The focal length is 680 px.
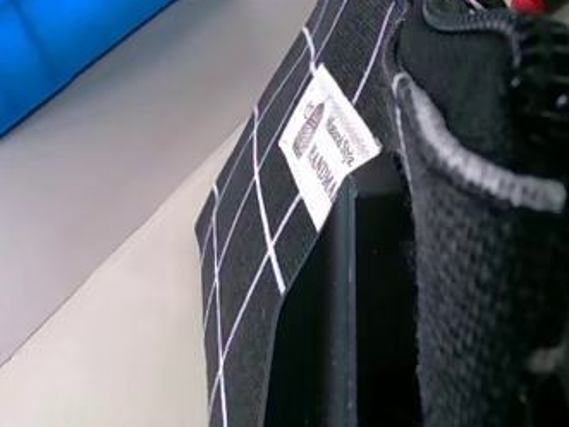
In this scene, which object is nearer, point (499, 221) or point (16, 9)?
point (499, 221)

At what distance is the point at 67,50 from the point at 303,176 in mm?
389

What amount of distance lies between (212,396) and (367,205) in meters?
0.12

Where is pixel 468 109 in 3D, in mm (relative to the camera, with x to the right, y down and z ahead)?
(17, -10, 62)

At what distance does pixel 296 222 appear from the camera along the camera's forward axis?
0.463 ft

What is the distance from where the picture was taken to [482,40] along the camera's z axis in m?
0.07

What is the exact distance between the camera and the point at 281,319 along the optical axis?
73mm

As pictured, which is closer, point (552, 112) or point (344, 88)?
point (552, 112)

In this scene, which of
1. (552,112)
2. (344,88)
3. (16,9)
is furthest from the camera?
(16,9)

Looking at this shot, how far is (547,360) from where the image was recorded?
0.06 m

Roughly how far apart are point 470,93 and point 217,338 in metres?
0.13

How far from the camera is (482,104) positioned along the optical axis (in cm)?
6.1

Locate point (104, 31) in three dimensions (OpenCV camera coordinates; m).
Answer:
(-0.132, -0.135, 0.509)

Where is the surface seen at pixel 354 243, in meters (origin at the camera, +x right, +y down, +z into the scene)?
(0.007, 0.003, 0.070)

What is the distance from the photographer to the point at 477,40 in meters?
0.07

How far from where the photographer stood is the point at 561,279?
0.06m

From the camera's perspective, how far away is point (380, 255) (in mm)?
70

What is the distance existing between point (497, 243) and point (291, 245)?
0.276ft

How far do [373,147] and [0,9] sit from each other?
0.41 meters

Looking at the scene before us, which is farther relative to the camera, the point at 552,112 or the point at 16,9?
the point at 16,9

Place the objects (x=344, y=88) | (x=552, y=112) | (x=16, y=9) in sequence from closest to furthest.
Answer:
(x=552, y=112) < (x=344, y=88) < (x=16, y=9)

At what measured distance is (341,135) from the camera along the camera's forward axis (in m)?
0.14
